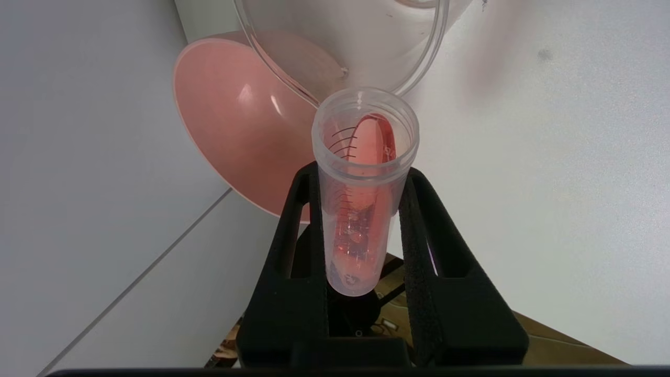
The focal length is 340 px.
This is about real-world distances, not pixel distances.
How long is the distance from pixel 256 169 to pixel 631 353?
36.8 cm

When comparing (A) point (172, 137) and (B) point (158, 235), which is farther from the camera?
(B) point (158, 235)

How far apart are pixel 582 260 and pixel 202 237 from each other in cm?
40.9

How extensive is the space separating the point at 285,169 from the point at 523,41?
20.1 centimetres

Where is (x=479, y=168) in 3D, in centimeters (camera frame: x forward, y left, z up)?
(24.9, -11.0, 1.3)

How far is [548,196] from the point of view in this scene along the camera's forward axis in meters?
0.236

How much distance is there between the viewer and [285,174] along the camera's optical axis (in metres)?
0.302

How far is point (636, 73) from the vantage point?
16.6 centimetres

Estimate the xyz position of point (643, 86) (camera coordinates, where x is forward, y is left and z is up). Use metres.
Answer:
(0.169, -0.157, 0.050)

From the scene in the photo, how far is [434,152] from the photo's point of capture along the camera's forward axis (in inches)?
10.28

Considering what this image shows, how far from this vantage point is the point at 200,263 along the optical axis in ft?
1.509

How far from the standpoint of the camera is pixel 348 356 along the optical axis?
0.061m

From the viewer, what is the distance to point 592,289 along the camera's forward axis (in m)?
0.270

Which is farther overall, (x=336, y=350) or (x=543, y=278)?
(x=543, y=278)

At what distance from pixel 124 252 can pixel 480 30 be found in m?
0.365

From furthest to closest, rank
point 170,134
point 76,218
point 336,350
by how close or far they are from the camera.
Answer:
point 170,134 → point 76,218 → point 336,350

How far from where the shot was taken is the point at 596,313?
286mm
